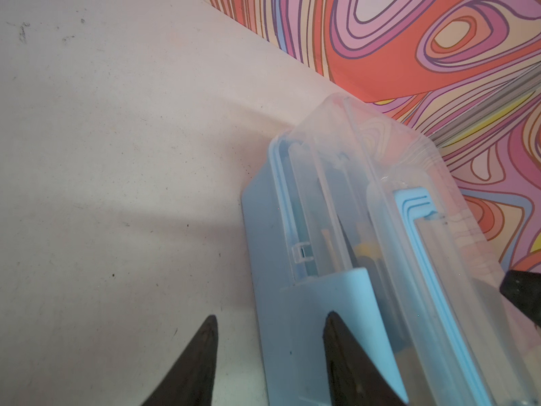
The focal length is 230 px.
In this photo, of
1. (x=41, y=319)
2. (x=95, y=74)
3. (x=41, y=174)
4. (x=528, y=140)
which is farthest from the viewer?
(x=528, y=140)

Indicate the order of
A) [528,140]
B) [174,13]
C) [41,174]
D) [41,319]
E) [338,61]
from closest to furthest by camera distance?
[41,319] < [41,174] < [174,13] < [338,61] < [528,140]

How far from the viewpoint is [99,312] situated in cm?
13.6

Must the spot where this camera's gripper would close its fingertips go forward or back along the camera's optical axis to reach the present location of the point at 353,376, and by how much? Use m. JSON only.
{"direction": "back", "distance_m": 0.029}

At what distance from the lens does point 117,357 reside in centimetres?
13.2

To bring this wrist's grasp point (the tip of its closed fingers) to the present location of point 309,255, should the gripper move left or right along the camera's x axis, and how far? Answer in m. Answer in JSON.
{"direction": "right", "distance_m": 0.024}

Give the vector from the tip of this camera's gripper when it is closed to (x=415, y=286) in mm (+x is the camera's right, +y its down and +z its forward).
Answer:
(68, -13, 11)

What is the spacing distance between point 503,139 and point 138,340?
0.842 m

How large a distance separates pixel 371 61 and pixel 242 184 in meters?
0.449

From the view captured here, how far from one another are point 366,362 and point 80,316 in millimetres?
153

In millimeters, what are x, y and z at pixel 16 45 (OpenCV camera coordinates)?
(-197, -114, 173)

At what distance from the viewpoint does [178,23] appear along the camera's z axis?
28.8 cm

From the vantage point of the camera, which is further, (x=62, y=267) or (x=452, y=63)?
(x=452, y=63)

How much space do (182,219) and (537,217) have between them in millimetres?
745

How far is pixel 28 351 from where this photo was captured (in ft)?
0.381

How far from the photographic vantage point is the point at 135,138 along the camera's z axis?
193 mm

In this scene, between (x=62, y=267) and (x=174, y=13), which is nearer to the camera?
(x=62, y=267)

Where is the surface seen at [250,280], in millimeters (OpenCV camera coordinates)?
(-18, 62, 196)

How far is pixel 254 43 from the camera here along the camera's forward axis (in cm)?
36.9

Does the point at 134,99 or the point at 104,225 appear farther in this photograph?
the point at 134,99

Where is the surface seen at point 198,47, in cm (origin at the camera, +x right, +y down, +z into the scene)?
(-9.3, -18.6, 28.9)

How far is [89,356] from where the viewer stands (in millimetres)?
127

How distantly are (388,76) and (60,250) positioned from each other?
25.00 inches

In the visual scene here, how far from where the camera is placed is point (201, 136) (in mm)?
231

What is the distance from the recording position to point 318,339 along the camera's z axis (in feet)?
0.360

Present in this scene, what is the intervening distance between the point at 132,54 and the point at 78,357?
0.806 feet

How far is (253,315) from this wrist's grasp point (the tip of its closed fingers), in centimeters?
9.8
